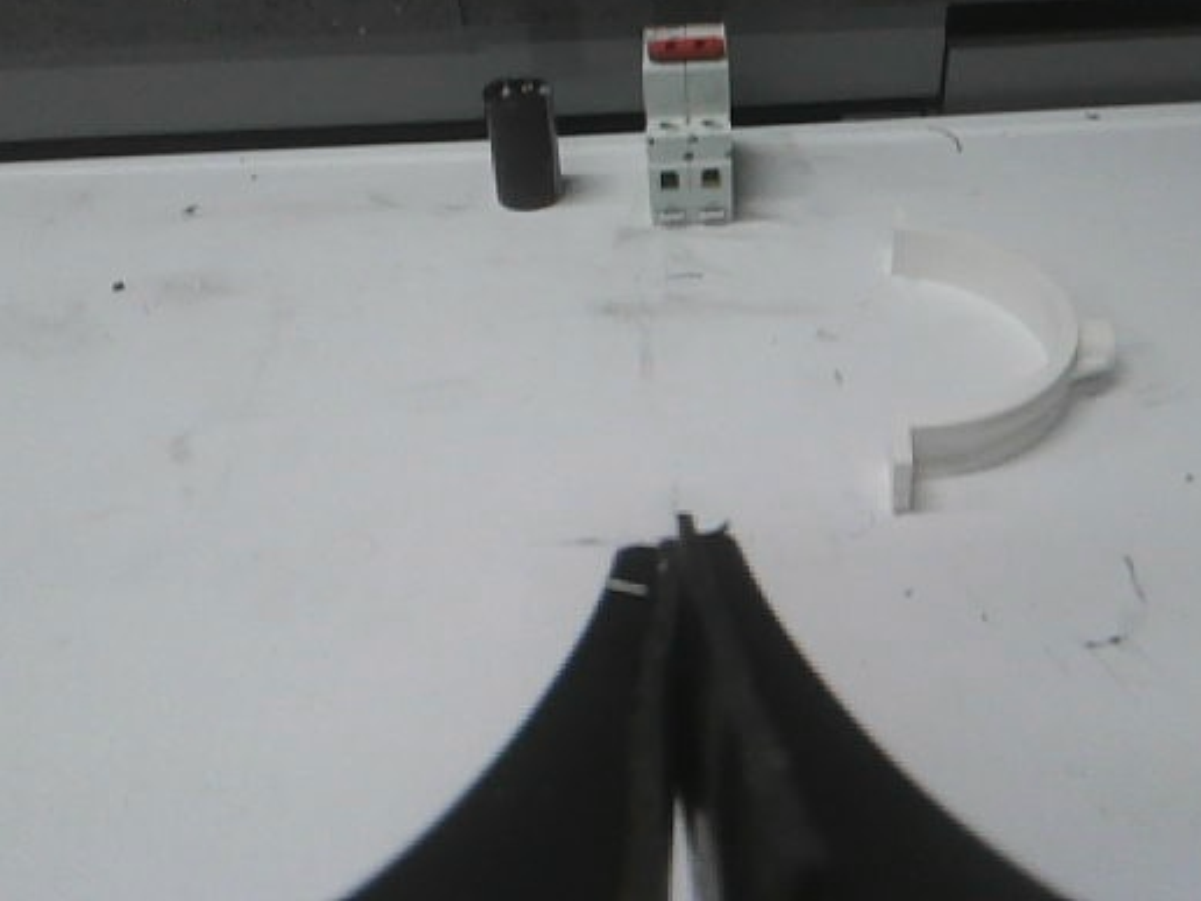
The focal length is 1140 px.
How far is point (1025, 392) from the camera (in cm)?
35.8
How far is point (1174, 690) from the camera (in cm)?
28.8
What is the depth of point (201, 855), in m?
0.265
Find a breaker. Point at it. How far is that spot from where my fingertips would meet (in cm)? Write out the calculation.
Where the fingertips would meet: at (690, 629), depth ≈ 11.7 cm
Breaker: at (685, 61), depth ≈ 46.8 cm
Ahead = object depth - fingertip depth = 46.8 - 11.7 = 35.1 cm
Right of the fingertips ≈ 0.7 cm
Down from the fingertips ≈ -13.5 cm
Total distance = sqrt(ahead^2 + right^2 + down^2) = sqrt(35.1^2 + 0.7^2 + (-13.5)^2) = 37.6 cm
